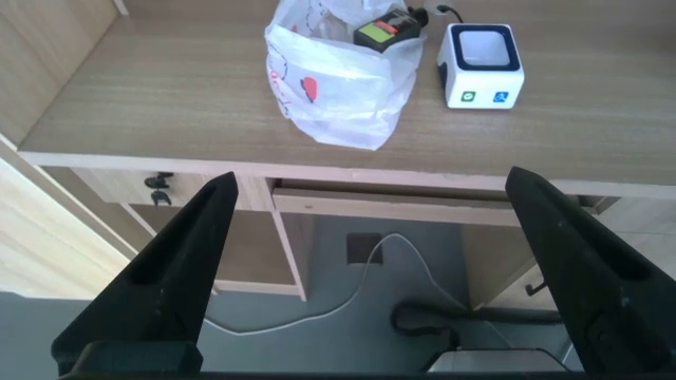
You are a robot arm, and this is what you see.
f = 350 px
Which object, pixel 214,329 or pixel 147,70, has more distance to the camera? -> Pixel 214,329.
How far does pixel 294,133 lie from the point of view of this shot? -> 46.1 cm.
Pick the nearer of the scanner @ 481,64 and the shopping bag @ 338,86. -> The shopping bag.
